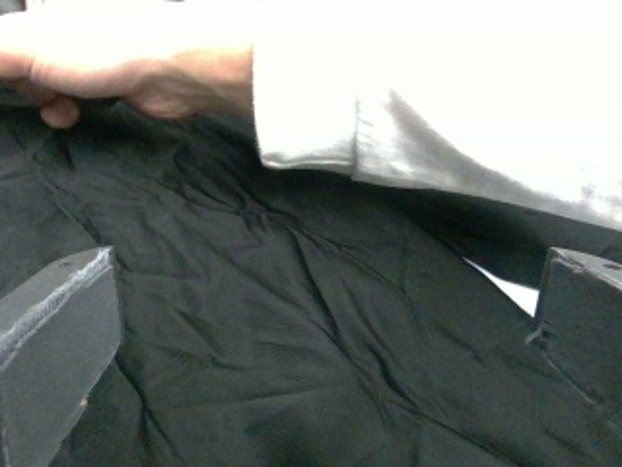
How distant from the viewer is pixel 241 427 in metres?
0.143

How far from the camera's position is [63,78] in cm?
18.8

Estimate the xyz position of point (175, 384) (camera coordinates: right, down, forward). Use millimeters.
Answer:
(-49, 54, 149)

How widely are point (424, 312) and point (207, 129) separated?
0.171m

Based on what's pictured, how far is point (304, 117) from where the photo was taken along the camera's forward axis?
0.179 metres

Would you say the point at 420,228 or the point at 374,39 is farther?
the point at 420,228

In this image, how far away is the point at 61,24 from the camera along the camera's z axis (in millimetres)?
186

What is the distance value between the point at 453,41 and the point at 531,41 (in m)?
0.027

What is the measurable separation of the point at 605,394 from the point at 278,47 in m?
0.158

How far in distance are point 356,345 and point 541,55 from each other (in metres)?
0.130

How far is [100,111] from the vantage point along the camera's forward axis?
24.6 centimetres

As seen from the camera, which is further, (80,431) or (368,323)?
(368,323)

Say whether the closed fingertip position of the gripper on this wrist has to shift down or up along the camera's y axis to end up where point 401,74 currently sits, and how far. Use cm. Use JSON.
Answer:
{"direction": "up", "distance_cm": 7.0}

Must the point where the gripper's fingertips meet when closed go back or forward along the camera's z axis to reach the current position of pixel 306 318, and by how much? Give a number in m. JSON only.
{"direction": "forward", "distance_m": 0.066}

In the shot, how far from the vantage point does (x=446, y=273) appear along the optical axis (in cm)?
21.3

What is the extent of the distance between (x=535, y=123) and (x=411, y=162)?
4.8cm

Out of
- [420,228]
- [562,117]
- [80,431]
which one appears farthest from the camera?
[420,228]

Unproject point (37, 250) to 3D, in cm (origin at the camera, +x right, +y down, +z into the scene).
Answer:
(-11.6, 0.7, 17.3)

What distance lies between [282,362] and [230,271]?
4.9 centimetres

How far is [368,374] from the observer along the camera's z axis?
167 millimetres

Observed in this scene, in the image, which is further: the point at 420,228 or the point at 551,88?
the point at 420,228

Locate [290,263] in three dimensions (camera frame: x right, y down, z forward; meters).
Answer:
(-0.010, 0.014, 0.199)

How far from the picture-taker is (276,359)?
0.537ft

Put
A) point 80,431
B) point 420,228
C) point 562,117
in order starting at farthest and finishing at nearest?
point 420,228 → point 562,117 → point 80,431

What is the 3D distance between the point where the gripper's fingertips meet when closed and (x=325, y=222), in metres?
0.110

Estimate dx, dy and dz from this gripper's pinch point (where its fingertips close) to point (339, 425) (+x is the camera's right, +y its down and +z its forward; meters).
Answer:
(0.006, 0.060, 0.036)

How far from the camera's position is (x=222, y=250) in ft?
0.647
